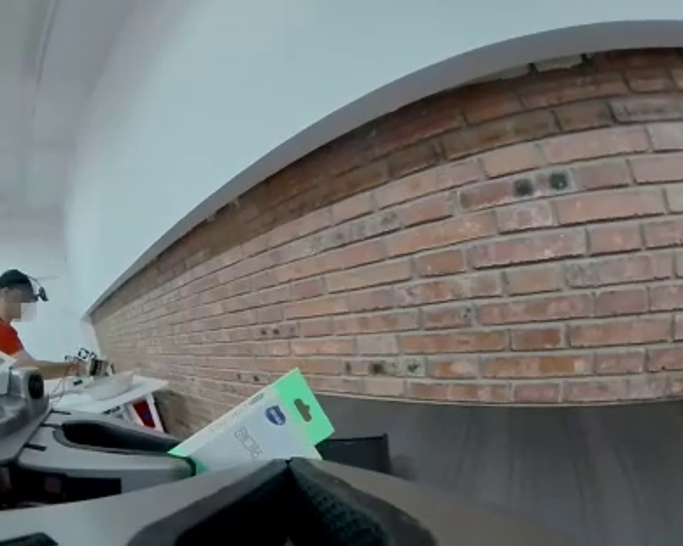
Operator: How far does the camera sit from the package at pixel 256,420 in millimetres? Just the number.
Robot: 150
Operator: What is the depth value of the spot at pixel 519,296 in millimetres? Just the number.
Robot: 506
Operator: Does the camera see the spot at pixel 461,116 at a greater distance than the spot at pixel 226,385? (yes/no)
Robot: No
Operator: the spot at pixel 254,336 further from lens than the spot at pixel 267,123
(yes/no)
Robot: Yes
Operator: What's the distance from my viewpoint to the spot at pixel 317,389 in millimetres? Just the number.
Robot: 764
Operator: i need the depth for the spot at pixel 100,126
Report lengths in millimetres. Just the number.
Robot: 1322
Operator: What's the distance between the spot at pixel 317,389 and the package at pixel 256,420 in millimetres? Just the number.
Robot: 668
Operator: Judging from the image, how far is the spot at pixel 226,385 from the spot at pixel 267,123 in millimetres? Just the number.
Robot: 1008
